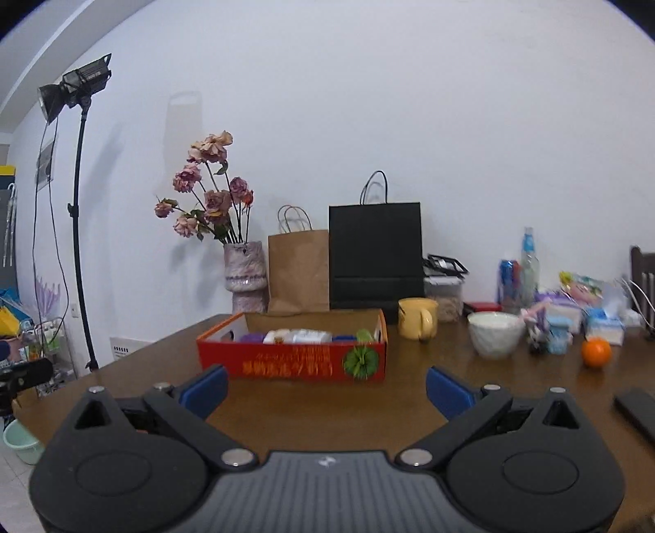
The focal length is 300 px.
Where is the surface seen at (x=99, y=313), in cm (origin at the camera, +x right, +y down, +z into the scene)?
(-117.3, 9.0, 123.6)

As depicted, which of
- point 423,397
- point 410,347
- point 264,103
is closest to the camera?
point 423,397

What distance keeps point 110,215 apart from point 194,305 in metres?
0.66

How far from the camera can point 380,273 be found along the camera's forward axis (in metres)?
0.79

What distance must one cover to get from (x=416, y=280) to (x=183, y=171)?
691mm

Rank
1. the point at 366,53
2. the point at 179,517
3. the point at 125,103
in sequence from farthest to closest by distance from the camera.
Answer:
the point at 125,103 > the point at 366,53 > the point at 179,517

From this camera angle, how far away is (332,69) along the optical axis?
807mm

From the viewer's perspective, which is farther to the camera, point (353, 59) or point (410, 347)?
point (353, 59)

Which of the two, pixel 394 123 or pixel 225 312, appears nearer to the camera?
pixel 394 123

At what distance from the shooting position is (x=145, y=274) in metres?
1.11

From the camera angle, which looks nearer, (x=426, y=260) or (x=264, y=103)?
(x=426, y=260)

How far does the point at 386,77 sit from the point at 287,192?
0.51 meters

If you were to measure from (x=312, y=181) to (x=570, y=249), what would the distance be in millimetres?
855

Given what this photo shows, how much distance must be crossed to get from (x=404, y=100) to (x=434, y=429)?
0.89m

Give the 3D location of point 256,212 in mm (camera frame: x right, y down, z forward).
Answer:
(-237, -273, 951)

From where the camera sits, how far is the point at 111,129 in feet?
3.44

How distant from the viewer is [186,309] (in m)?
1.09

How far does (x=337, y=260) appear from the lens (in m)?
0.81

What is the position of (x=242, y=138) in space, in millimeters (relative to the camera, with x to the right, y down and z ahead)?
(-295, -539, 919)

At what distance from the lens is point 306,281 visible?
0.88 meters

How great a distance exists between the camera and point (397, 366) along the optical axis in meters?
0.52

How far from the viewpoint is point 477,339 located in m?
0.53

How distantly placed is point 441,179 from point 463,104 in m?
0.27
